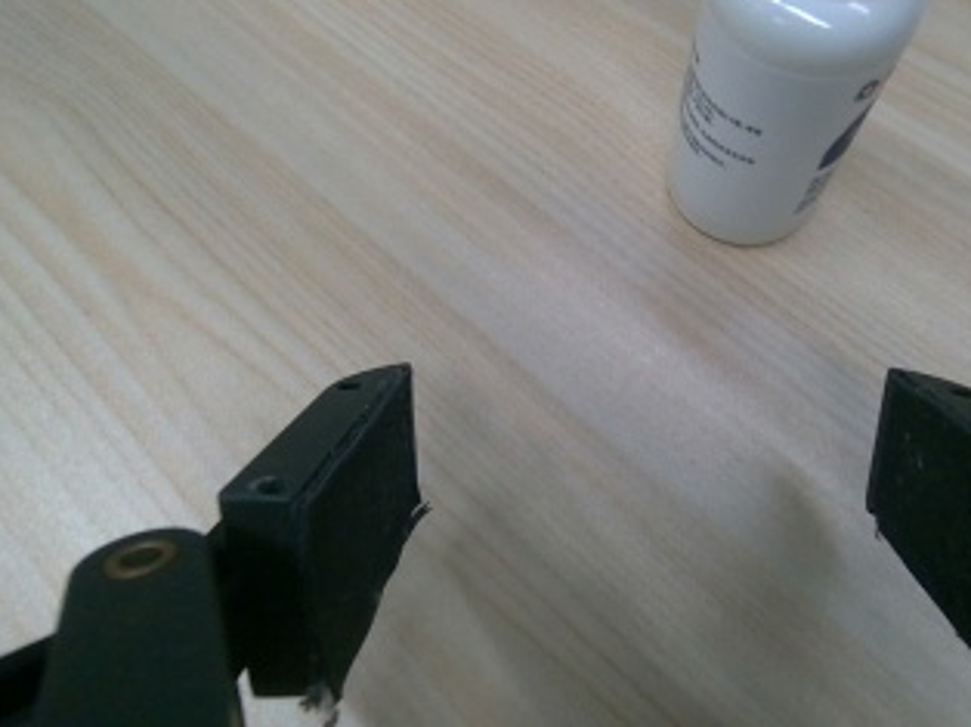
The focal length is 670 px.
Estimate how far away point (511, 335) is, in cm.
12.7
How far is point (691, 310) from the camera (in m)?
0.130
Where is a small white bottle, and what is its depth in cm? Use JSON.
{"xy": [799, 44], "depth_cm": 9.2}
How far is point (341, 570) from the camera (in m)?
0.069
